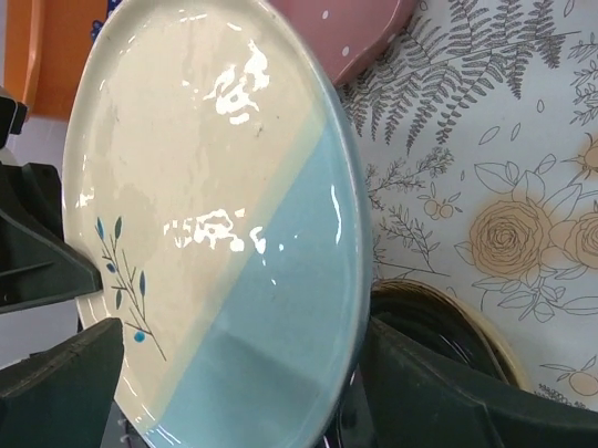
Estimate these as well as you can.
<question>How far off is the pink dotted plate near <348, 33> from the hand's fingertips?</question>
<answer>254 mm away.</answer>
